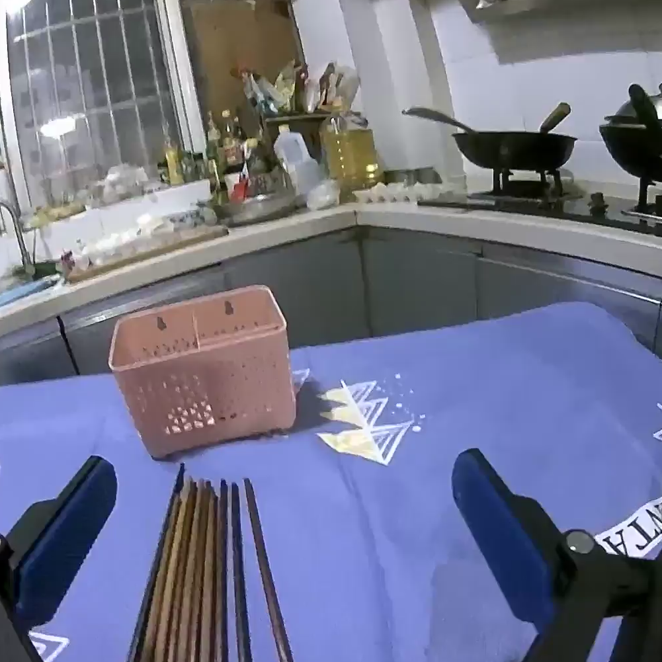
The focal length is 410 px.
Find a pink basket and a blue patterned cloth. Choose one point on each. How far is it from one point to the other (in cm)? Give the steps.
Pink basket: pixel (202, 372), depth ≈ 35.0 cm
Blue patterned cloth: pixel (404, 635), depth ≈ 18.4 cm
Offset in the image plane ≈ 20.1 cm
Depth offset = 35.0 - 18.4 = 16.6 cm
Total distance = √(offset in the image plane² + depth offset²) = √(20.1² + 16.6²) = 26.1 cm
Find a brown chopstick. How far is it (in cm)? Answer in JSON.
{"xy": [283, 653], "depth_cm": 18.9}
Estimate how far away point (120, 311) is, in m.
0.805
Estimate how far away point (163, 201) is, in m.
1.255
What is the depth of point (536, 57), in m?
0.754
